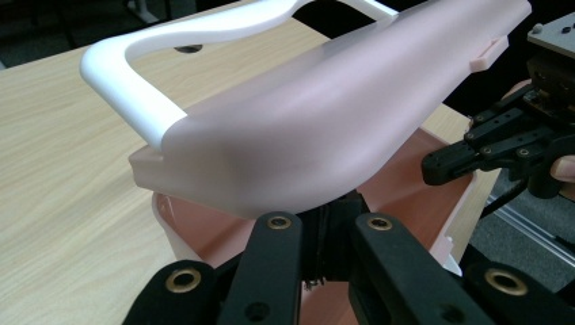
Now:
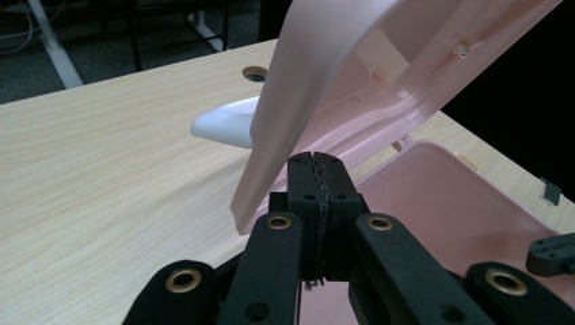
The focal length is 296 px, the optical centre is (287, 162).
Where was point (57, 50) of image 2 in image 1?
out of view
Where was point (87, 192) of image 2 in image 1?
[11, 175]
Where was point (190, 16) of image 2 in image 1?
[130, 4]
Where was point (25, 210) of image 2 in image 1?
out of view
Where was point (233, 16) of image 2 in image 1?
[175, 1]
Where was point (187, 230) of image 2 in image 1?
[123, 198]
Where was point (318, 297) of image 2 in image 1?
hidden
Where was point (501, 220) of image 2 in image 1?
[409, 142]
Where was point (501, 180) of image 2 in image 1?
[431, 120]
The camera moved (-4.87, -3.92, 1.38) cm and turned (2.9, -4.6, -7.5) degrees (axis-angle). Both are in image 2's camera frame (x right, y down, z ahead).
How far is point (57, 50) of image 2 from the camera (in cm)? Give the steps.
Match in image 1: out of view, so can't triangulate
Estimated depth ≈ 133.0 cm
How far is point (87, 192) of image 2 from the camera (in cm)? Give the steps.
Match in image 1: (11, 175)
Lens distortion: small
With the camera's turn undone = (11, 175) rotated by (-2.9, 4.6, 7.5) degrees = (52, 156)
Shift in y = 156 - 192 = -36 px
Pixels from centre = 156 - 162 = -6 px
Depth = (focal length * move down - pixels from centre * move ahead) / shift = (296 * (-3.92) - (-6) * 1.38) / (-36) = (-1160.32 - (-8.28)) / (-36) = -1152.04 / (-36) = 32.0 cm
